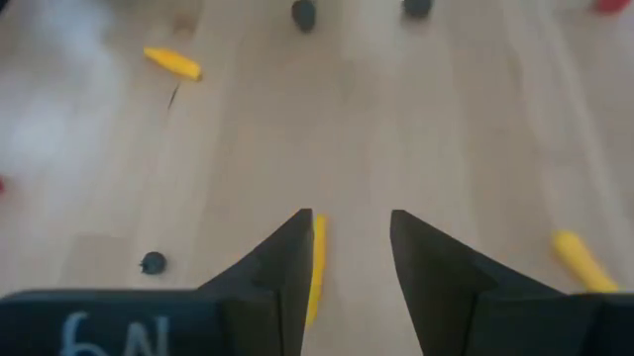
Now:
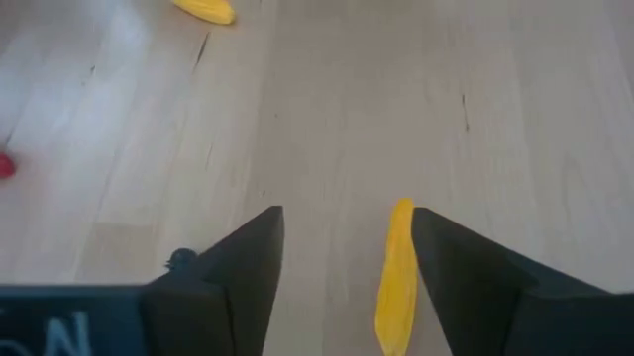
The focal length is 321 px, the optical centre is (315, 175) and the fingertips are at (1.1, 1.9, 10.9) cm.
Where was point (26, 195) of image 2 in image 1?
[14, 212]
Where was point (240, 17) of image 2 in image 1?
[205, 73]
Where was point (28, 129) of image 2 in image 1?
[17, 154]
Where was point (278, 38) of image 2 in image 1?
[235, 93]
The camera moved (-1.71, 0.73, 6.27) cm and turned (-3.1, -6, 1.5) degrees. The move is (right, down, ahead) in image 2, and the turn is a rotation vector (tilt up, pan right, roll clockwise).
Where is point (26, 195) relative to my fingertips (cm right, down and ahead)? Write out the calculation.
Same point in image 1: (14, 212)
Lens distortion: small
Corrected for the turn = (14, 212) rotated by (3.1, 6, -1.5) degrees = (74, 199)
Shift in x = 74 - 26 = 48 px
Pixels from centre = 74 - 315 = -241 px
Depth = (focal length * move right - pixels from centre * move ahead) / shift = (321 * (-1.71) - (-241) * 6.27) / 48 = (-548.91 - (-1511.07)) / 48 = 962.16 / 48 = 20.0 cm
Right of the camera: about -18.3 cm
Down from the camera: about 1.3 cm
Offset = (right, down, depth) - fingertips = (-18.3, 1.3, 20.0) - (1.1, 1.9, 10.9) = (-19.4, -0.6, 9.1) cm
Between the fingers? no
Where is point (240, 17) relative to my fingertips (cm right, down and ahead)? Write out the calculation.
Same point in image 1: (205, 73)
Lens distortion: small
Corrected for the turn = (205, 73) rotated by (3.1, 6, -1.5) degrees = (237, 59)
Shift in y = 59 - 17 = 42 px
Pixels from centre = 59 - 175 = -116 px
Depth = (focal length * move down - pixels from centre * move ahead) / shift = (321 * 0.73 - (-116) * 6.27) / 42 = (234.33 - (-727.32)) / 42 = 961.65 / 42 = 22.9 cm
Right of the camera = (x - centre x) * depth / focal length = (240 - 315) * 22.9 / 321 = -5.4 cm
Down from the camera = (y - centre y) * depth / focal length = (17 - 175) * 22.9 / 321 = -11.3 cm
Offset = (right, down, depth) - fingertips = (-5.4, -11.3, 22.9) - (1.1, 1.9, 10.9) = (-6.5, -13.2, 12.0) cm
Between the fingers? no
